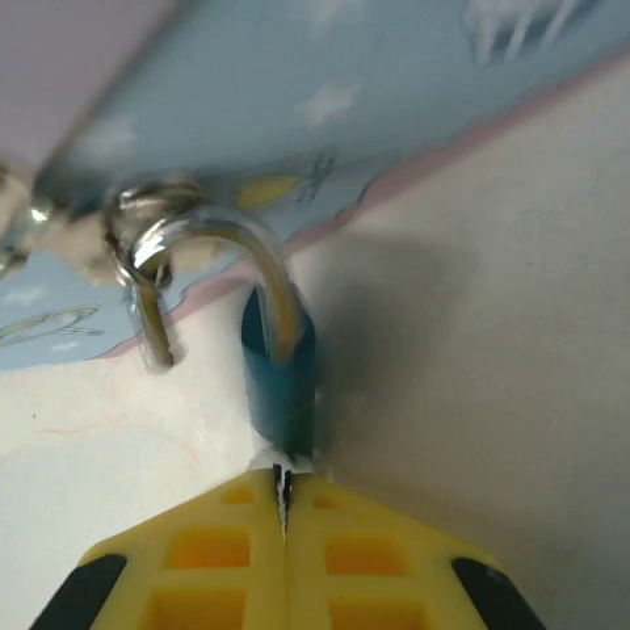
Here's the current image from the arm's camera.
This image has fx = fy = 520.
Question: Calculate the end-effector-frame translation, excluding approach, that aligns the gripper with the key at x=284, y=477. I need it in centimeters.
Answer: Roughly 0.1 centimetres left and 0.8 centimetres up.

Question: Distance, please: fingertips to the padlock at x=281, y=374. I need it in centimeters.
Answer: The padlock at x=281, y=374 is 2.6 centimetres away.

Question: I want to know how far the key at x=284, y=477 is from the camera. I need it in centimeters.
Answer: Maybe 8.7 centimetres.

